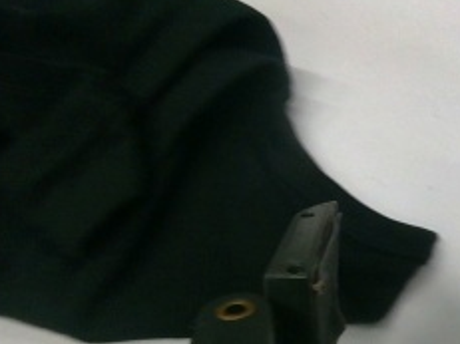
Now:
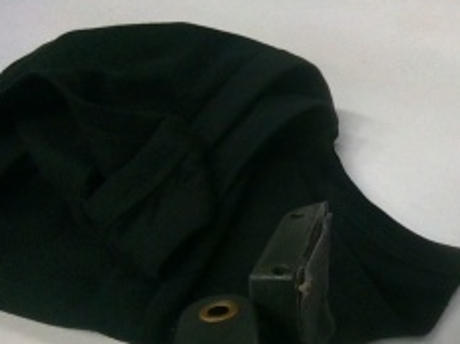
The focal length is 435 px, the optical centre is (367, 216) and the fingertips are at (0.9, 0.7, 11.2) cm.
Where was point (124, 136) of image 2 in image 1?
[36, 90]
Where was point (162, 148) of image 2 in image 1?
[84, 106]
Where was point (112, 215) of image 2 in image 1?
[23, 183]
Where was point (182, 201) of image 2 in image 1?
[108, 169]
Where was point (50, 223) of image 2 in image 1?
out of view
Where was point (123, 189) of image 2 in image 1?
[36, 153]
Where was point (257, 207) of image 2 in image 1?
[198, 176]
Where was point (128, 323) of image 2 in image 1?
[46, 306]
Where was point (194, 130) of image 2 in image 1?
[123, 86]
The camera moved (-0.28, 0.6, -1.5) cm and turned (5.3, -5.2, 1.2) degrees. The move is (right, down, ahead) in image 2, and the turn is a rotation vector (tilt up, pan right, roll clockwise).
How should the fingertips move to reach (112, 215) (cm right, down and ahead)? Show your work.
Same point in image 1: (23, 183)
Lens distortion: small
Without the rotation = (23, 183) rotated by (-5.3, 5.2, -1.2) degrees = (83, 230)
Shift in x = 83 - 112 = -29 px
Pixels from centre = 83 - 367 = -284 px
Depth = (focal length × move right - pixels from centre × move ahead) / shift = (435 × (-0.28) - (-284) × (-1.5)) / (-29) = (-121.8 - 426) / (-29) = -547.8 / (-29) = 18.9 cm
Right of the camera = (x - centre x) × depth / focal length = (112 - 367) × 18.9 / 435 = -11.1 cm
Down from the camera = (y - centre y) × depth / focal length = (215 - 216) × 18.9 / 435 = 0.0 cm
From the fingertips = (right, down, depth) - fingertips = (-11.1, 0.0, 18.9) - (0.9, 0.7, 11.2) = (-12.0, -0.7, 7.7) cm
If I closed now, would that point be between the fingertips? no
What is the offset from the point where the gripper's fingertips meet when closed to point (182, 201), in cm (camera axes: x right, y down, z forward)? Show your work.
Same point in image 1: (108, 169)
Lens distortion: small
Without the rotation = (108, 169) rotated by (-5.3, 5.2, -1.2) degrees = (160, 215)
Shift in x = 160 - 182 = -22 px
Pixels from centre = 160 - 367 = -207 px
Depth = (focal length × move right - pixels from centre × move ahead) / shift = (435 × (-0.28) - (-207) × (-1.5)) / (-22) = (-121.8 - 310.5) / (-22) = -432.3 / (-22) = 19.7 cm
Right of the camera = (x - centre x) × depth / focal length = (182 - 367) × 19.7 / 435 = -8.4 cm
Down from the camera = (y - centre y) × depth / focal length = (201 - 216) × 19.7 / 435 = -0.7 cm
From the fingertips = (right, down, depth) - fingertips = (-8.4, -0.7, 19.7) - (0.9, 0.7, 11.2) = (-9.3, -1.4, 8.5) cm
If I closed now, would that point be between the fingertips? no
